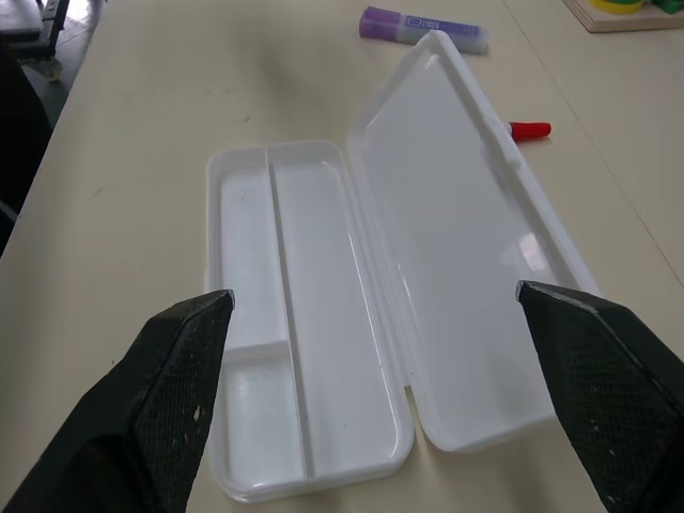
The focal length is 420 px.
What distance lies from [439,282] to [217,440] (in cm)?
12.5

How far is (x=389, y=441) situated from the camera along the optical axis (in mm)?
188

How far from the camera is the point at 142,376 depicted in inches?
2.48

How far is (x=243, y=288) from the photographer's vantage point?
0.236m

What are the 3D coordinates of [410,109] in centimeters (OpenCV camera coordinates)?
(4.1, -8.3, 23.3)

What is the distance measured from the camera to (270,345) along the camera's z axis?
0.704ft

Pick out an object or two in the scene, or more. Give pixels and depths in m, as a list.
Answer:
- divided tray (288,322): 0.222 m

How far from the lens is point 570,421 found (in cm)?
8.1

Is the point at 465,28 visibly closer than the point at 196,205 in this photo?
No

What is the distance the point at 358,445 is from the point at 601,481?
129mm

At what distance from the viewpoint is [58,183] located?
0.953 feet

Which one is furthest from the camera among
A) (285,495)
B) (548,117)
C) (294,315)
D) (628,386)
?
(548,117)

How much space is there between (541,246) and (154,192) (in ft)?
0.792

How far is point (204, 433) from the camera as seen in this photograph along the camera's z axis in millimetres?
79

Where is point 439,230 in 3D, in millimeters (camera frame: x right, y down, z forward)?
(48, -13, 197)

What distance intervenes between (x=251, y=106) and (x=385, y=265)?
0.192 meters

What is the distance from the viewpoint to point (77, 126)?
12.81 inches

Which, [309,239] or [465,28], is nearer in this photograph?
[309,239]
